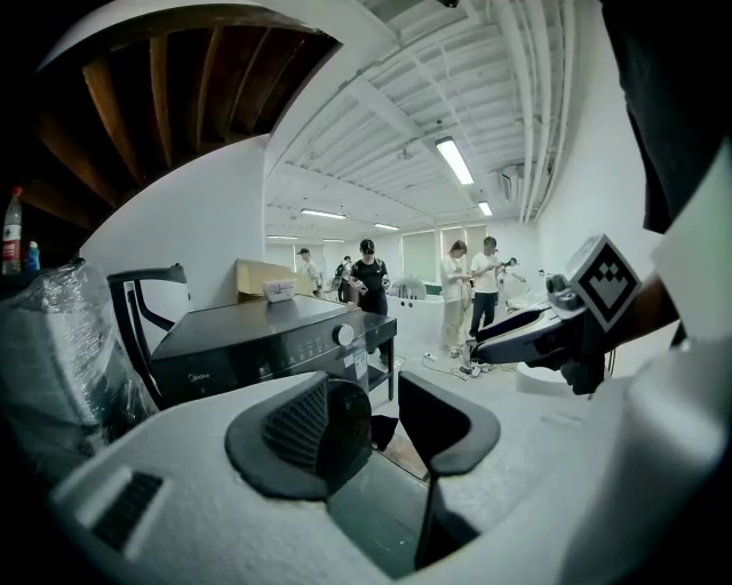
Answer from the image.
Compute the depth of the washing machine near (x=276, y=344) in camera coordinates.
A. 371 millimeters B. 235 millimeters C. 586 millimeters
A. 371 millimeters
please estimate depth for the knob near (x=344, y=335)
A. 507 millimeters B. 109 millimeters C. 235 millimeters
A. 507 millimeters
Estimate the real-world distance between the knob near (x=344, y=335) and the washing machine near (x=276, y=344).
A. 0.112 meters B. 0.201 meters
B. 0.201 meters
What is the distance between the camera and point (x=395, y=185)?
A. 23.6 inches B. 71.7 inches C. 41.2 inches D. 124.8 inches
D. 124.8 inches
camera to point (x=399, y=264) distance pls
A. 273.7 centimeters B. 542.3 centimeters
B. 542.3 centimeters
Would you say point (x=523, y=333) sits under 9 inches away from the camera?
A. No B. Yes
B. Yes
